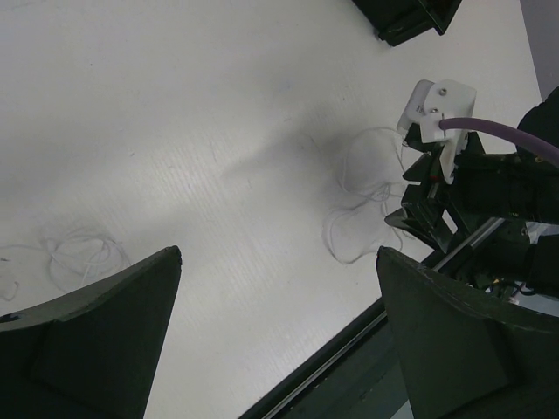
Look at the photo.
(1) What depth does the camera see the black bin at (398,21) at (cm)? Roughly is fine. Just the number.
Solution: 40
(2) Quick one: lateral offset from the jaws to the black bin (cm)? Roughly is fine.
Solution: right by 14
